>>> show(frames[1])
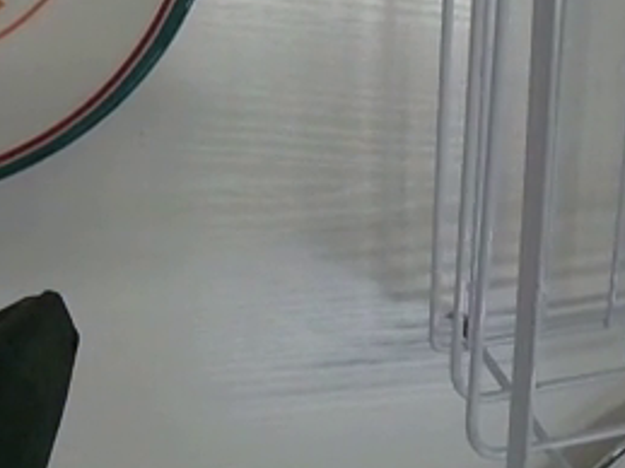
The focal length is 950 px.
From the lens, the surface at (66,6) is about 28cm away.
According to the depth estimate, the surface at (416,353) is 36cm from the camera.
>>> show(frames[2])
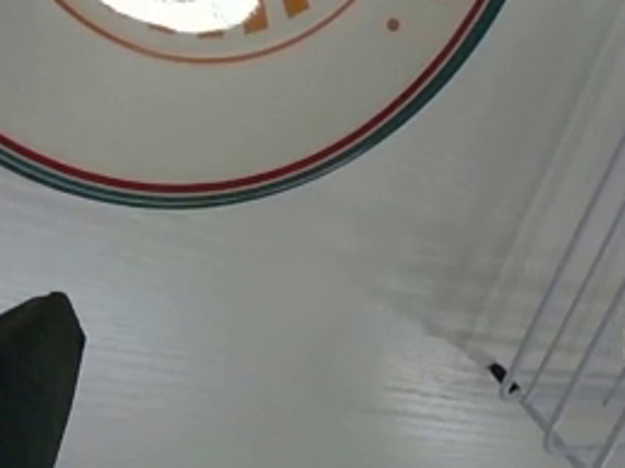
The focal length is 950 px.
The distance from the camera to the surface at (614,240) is 40cm.
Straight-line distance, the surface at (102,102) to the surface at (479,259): 17cm.
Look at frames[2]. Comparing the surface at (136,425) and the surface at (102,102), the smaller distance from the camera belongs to the surface at (102,102).
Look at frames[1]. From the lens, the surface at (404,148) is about 33cm away.
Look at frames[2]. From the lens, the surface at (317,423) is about 35cm away.
